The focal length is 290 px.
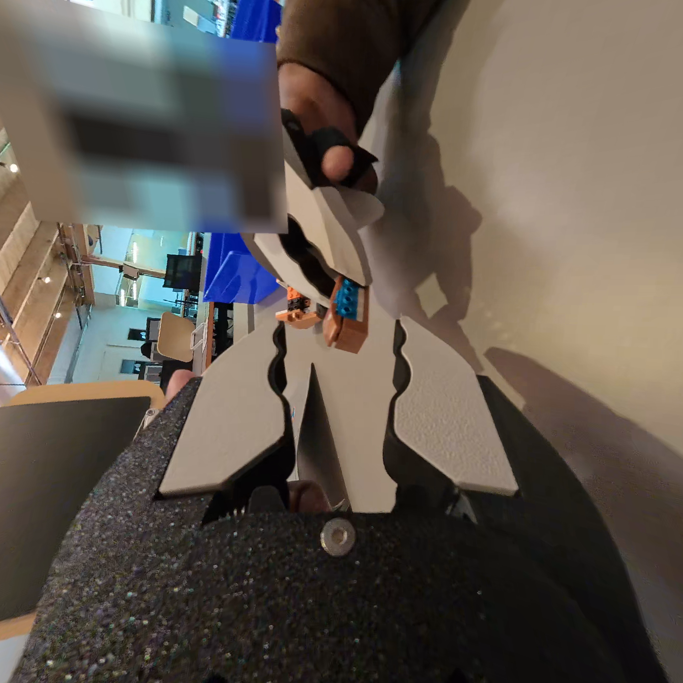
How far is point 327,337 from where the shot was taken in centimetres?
14.7

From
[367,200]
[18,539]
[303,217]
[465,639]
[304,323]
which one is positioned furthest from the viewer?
[18,539]

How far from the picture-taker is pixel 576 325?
12.8 centimetres

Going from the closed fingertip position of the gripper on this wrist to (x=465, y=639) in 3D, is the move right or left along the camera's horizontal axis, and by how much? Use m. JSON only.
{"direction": "right", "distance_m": 0.018}

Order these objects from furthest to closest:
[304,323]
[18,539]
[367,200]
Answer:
1. [18,539]
2. [304,323]
3. [367,200]

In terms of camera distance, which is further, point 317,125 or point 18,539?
point 18,539

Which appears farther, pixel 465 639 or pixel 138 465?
pixel 138 465

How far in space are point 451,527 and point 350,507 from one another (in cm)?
23.0

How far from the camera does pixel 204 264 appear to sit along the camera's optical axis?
2.83 m

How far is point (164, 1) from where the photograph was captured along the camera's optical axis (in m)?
4.49

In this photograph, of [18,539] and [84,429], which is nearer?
[18,539]

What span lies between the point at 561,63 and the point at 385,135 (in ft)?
0.51

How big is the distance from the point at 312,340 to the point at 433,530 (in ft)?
1.03

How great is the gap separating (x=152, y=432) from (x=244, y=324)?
2.104 feet

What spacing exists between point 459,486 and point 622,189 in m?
0.15

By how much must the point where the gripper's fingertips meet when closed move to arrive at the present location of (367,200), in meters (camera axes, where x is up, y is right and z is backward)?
(0.079, 0.017, -0.037)

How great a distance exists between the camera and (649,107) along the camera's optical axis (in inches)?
4.59

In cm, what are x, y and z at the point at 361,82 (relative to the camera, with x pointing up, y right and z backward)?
(19.2, 1.5, -21.3)

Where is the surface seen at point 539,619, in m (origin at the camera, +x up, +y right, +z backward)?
(-0.040, 0.028, -0.041)

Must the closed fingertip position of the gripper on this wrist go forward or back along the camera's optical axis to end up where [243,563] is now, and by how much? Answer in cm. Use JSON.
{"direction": "back", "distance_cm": 9.8}

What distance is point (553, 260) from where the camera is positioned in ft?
0.46

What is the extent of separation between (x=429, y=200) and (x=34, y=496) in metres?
0.65

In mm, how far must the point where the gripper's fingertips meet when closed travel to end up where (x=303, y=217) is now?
66

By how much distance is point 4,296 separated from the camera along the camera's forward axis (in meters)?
4.54

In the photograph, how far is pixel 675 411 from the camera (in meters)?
0.10

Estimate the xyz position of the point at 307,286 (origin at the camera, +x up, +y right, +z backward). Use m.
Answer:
(0.035, -0.021, -0.181)

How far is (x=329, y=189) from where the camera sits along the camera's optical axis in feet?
0.50
